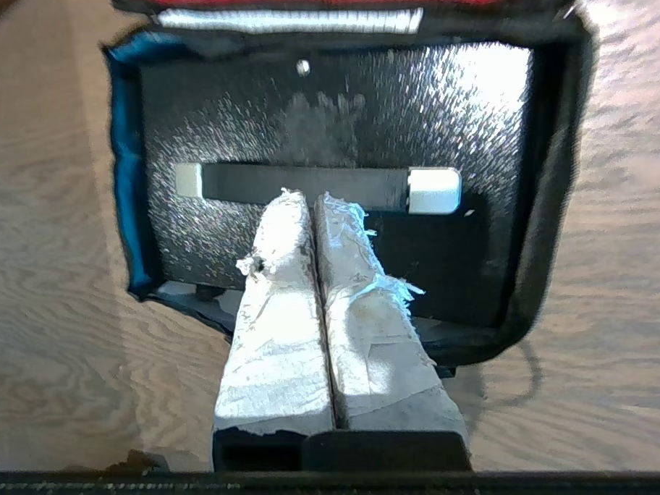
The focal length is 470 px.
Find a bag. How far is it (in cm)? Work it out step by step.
Pixel: (318, 83)
Endpoints: (113, 170), (574, 170)
Apparent size = 574 − 113 = 461 px
Actual size ≈ 29.9 cm
Depth = focal length × actual size ÷ apparent size = 470 × 29.9 ÷ 461 = 30.5 cm
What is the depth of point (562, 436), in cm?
41.6
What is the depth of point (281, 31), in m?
0.295
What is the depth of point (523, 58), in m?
0.250
